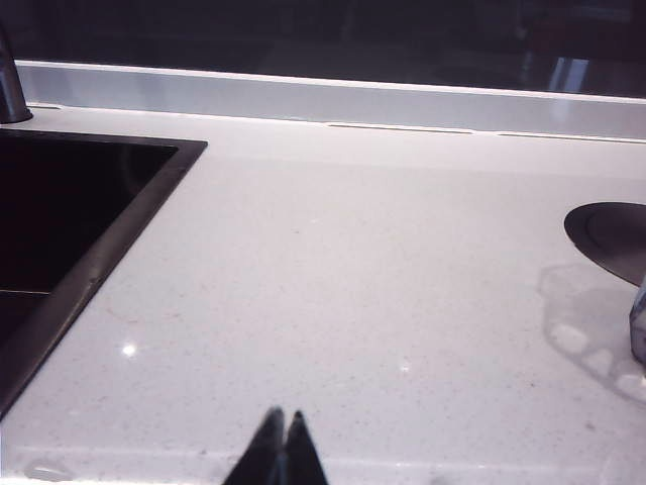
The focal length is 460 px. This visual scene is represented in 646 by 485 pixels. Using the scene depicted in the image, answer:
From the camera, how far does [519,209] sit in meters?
0.426

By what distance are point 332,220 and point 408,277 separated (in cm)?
9.6

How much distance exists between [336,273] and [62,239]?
0.209 m

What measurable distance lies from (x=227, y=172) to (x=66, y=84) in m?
0.356

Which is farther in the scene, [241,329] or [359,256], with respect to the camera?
[359,256]

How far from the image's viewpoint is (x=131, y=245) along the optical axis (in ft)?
1.106

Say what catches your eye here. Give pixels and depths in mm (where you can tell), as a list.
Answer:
- mug (638, 323)
- dark sink (61, 232): 355 mm

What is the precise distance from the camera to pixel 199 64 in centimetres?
65.4

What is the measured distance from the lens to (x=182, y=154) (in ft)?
1.647

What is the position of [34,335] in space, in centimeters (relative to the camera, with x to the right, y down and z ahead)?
(-16.1, 5.0, 24.9)

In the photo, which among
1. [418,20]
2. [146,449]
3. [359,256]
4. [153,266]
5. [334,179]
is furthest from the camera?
[418,20]

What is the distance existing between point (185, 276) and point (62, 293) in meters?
0.072

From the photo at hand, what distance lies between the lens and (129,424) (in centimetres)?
20.5

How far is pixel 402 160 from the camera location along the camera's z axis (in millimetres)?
526

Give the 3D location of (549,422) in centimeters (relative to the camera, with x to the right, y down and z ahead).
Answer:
(10.3, 8.5, 21.9)

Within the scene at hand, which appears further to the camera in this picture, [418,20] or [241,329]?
[418,20]

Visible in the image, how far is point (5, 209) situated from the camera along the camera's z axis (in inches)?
15.18

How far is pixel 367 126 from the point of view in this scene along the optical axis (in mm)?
642
